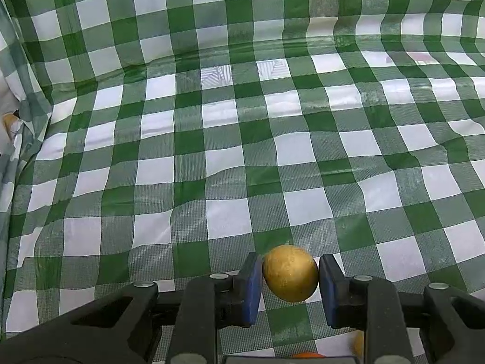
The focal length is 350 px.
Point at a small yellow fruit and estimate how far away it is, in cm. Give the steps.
Pixel: (290, 279)
Endpoints: (291, 244), (291, 303)
Apparent size = 303 - 244 = 59 px
True size ~ 2.4 cm
Depth = focal length * true size / apparent size = 350 * 2.4 / 59 = 14.2 cm
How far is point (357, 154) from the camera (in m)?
0.298
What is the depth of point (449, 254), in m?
0.247
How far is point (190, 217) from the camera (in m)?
0.251
